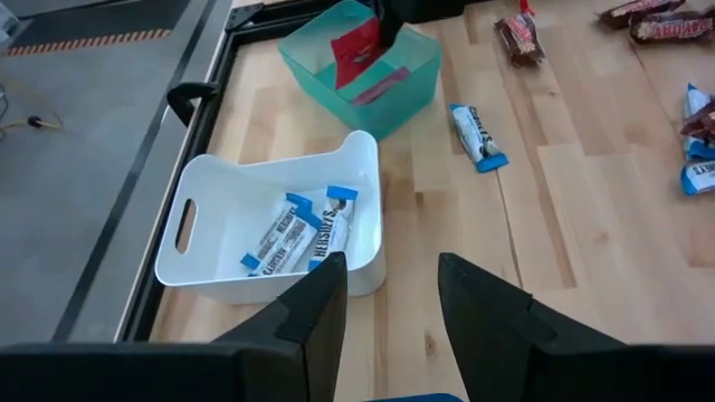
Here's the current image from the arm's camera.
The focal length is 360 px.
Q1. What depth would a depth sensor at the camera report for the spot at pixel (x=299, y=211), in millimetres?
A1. Maybe 375 mm.

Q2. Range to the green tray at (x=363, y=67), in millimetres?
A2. 430 mm.

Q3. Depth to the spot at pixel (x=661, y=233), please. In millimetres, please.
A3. Roughly 312 mm.

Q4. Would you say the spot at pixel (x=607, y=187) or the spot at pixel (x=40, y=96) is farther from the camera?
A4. Looks like the spot at pixel (x=40, y=96).

